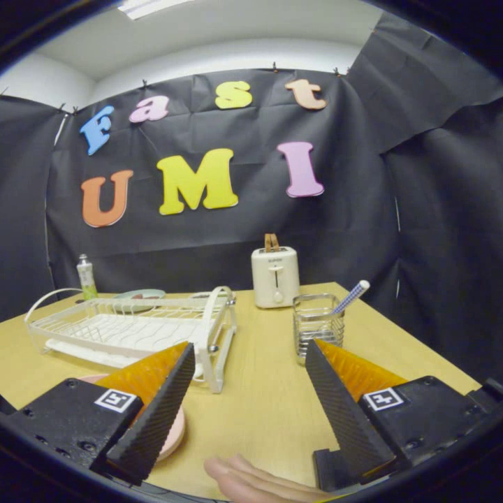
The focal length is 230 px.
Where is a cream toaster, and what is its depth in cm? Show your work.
Pixel: (274, 263)
Endpoints: (253, 278), (298, 274)
Size in pixels = √((298 − 253)² + (278 − 274)²) = 45 px
Physical size ≈ 11.8 cm
Depth = focal length × physical size / size in pixels = 230 × 11.8 / 45 = 60.3 cm
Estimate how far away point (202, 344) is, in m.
0.238
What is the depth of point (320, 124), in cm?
84.0
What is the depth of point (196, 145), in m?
0.875
